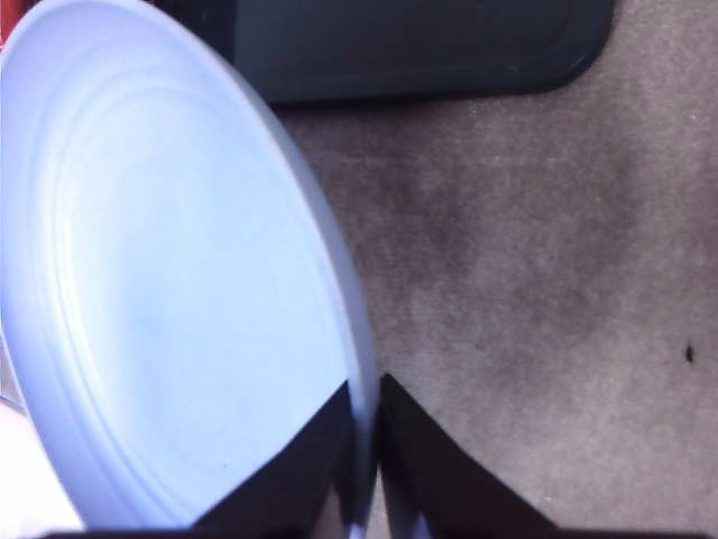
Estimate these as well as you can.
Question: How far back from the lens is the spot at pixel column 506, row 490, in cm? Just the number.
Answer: 7.4

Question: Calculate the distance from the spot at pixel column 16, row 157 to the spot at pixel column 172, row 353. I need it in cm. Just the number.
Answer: 9.4

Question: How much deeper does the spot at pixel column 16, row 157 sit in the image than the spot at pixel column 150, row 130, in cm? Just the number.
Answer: 3.1

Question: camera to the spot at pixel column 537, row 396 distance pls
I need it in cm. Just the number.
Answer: 18.9

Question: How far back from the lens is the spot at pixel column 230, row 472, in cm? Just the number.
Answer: 17.4

